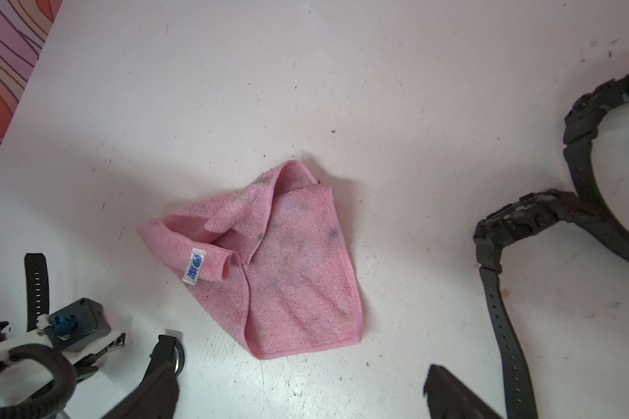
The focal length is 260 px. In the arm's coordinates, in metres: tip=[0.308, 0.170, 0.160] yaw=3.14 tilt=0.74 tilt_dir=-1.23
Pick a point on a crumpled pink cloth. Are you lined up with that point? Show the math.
Crumpled pink cloth: at (279, 261)
Where the gripper would land, going straight down: (354, 331)
Gap right in the image ≈ -0.071 m
Gap up in the image ≈ 0.059 m
Image right, in the arm's axes = (cos(yaw), sin(yaw)) = (cos(3.14), sin(3.14)) = (-1.000, 0.002)
Image up, in the arm's axes = (-sin(yaw), cos(yaw)) = (-0.002, -1.000)
Move = gap right × image right + gap up × image up = -0.071 × (-1.000, 0.002) + 0.059 × (-0.002, -1.000) = (0.071, -0.059) m
Target = tip + move = (0.308, 0.170) + (0.071, -0.059) = (0.379, 0.111) m
Length of the move = √(0.071² + (-0.059)²) = 0.092 m
Lined up (within 0.02 m)? 0.092 ≥ 0.02, so no
